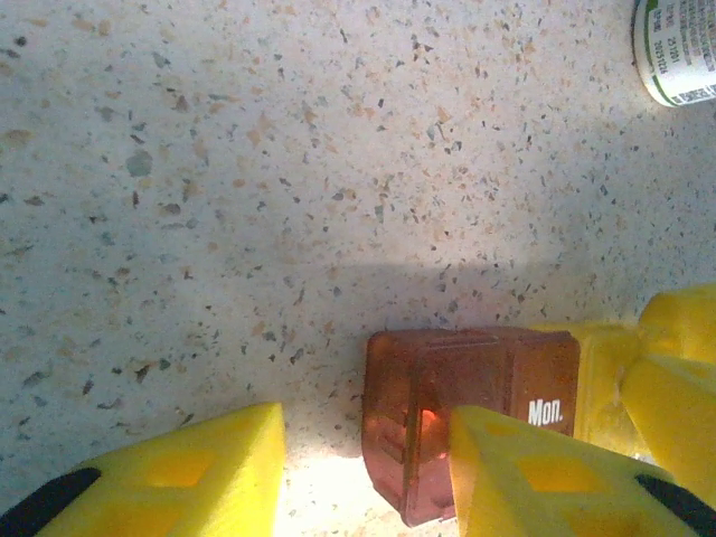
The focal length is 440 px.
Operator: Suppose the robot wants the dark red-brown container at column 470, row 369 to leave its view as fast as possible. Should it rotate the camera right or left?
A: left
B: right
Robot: A
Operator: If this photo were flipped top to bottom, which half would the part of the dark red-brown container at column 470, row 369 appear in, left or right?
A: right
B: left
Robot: A
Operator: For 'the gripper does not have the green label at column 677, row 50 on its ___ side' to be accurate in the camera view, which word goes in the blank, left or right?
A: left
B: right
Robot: A
